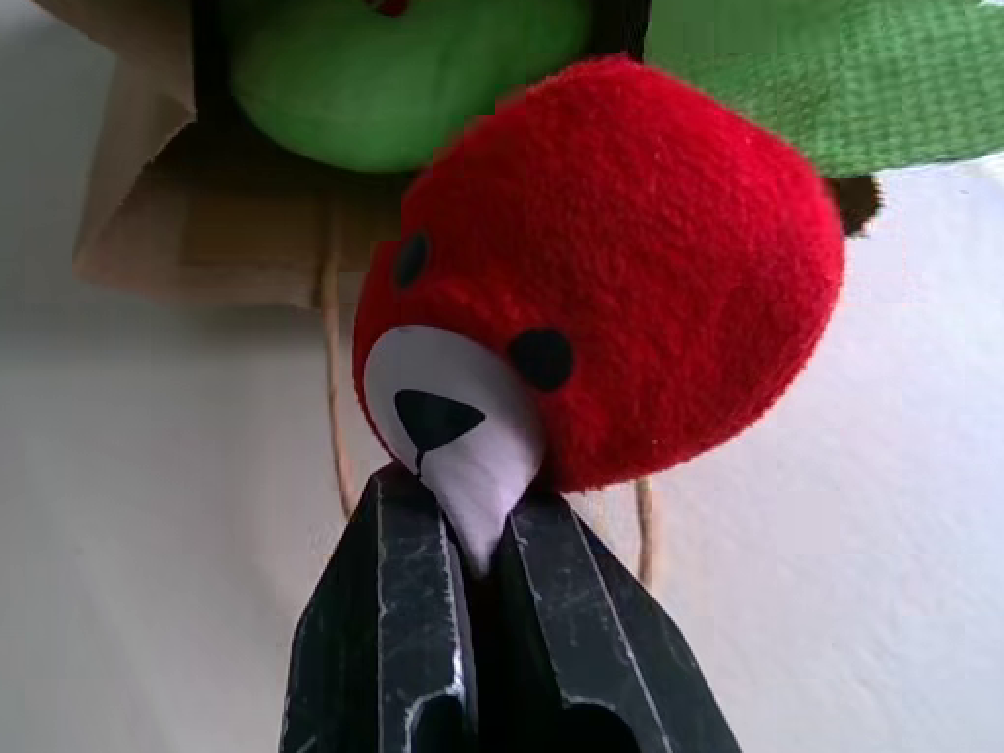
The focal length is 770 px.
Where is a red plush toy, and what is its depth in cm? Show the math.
Location: (607, 284)
Opposite edges: (370, 419), (803, 159)
Apparent span = sqrt((803 - 370)^2 + (419 - 159)^2) = 505 px
True span: about 4.7 cm
Depth = focal length * true span / apparent span = 770 * 4.7 / 505 = 7.2 cm
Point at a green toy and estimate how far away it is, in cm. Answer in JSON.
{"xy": [368, 59], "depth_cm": 17.0}
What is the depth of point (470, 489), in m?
0.073
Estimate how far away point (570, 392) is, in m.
0.071
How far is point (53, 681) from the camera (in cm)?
16.5
